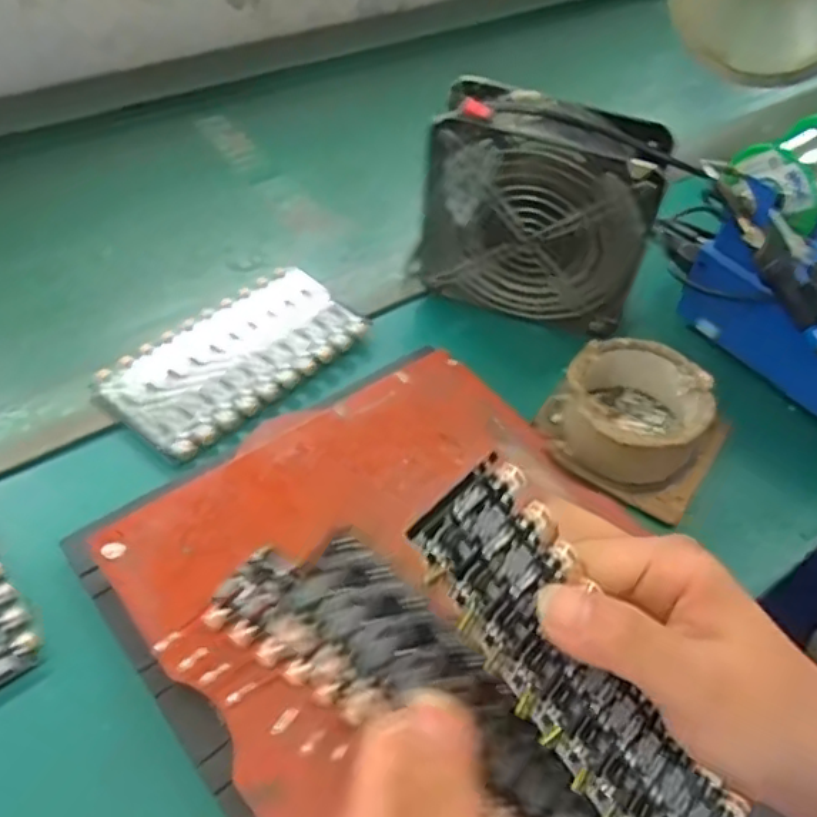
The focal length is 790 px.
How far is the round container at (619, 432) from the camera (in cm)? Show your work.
Endpoints: (563, 378), (713, 464)
Physical size ~ 11.0 cm
Size in the image = sqrt((713 - 563)**2 + (464 - 378)**2) = 173 px
Depth = focal length * physical size / size in the image = 790 * 11.0 / 173 = 50.2 cm
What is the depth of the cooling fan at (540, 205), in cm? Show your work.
Endpoints: (425, 155), (656, 216)
Physical size ~ 16.3 cm
Size in the image = sqrt((656 - 425)**2 + (216 - 155)**2) = 239 px
Depth = focal length * physical size / size in the image = 790 * 16.3 / 239 = 53.9 cm
